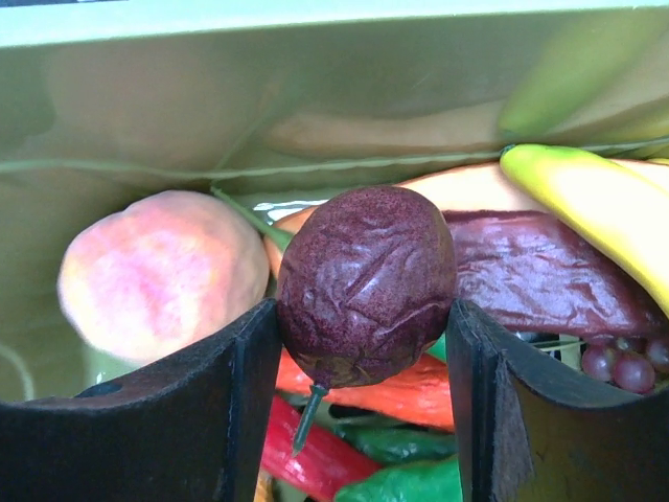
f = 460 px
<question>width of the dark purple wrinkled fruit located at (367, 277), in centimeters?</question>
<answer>approximately 5.4 cm</answer>
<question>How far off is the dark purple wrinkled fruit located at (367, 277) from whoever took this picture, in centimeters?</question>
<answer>approximately 12.1 cm</answer>
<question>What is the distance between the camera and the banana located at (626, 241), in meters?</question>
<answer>approximately 0.163 m</answer>
